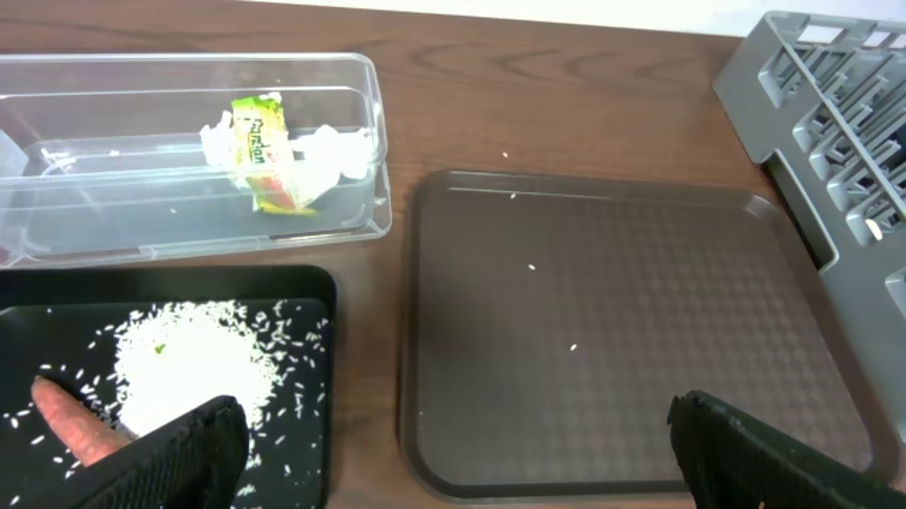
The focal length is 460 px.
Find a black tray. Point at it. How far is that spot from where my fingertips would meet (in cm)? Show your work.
Where the fingertips would meet: at (451, 418), depth ≈ 9.5 cm
Black tray: at (612, 296), depth ≈ 42.7 cm
Ahead = object depth − fingertip depth = 42.7 − 9.5 = 33.2 cm
Right of the fingertips ≈ 14.6 cm
Down from the fingertips ≈ 0.4 cm
Straight-line distance = √(ahead² + right² + down²) = √(33.2² + 14.6² + 0.4²) = 36.3 cm
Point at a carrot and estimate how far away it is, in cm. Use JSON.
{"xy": [87, 436], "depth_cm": 29.8}
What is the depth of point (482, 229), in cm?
44.8
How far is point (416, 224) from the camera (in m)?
0.443
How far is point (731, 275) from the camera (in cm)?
45.7
